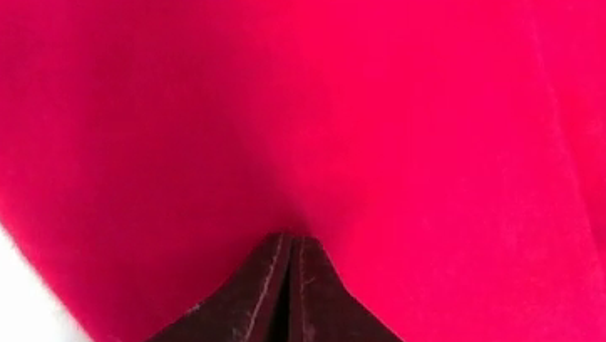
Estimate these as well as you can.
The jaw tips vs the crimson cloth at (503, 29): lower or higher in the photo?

lower

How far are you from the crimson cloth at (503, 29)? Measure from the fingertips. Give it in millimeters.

68

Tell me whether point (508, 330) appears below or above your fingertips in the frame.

below

